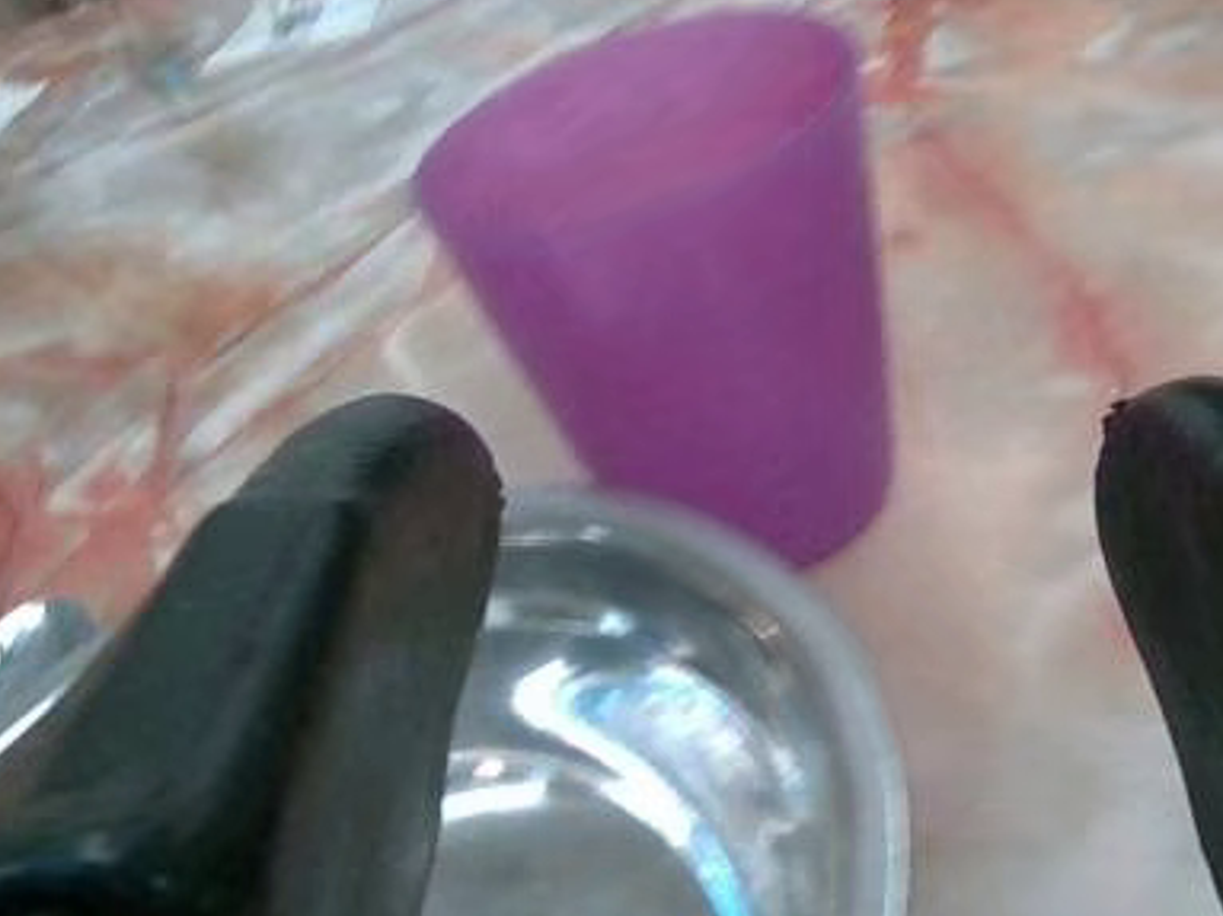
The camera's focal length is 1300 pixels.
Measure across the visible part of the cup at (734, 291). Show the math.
Physical size ≈ 6.3 cm
Endpoints: (486, 316), (880, 277)
Size in the image = √((880 - 486)² + (316 - 277)²) = 396 px
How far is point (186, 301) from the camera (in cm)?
39.6
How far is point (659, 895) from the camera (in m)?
0.170
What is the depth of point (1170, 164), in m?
0.296
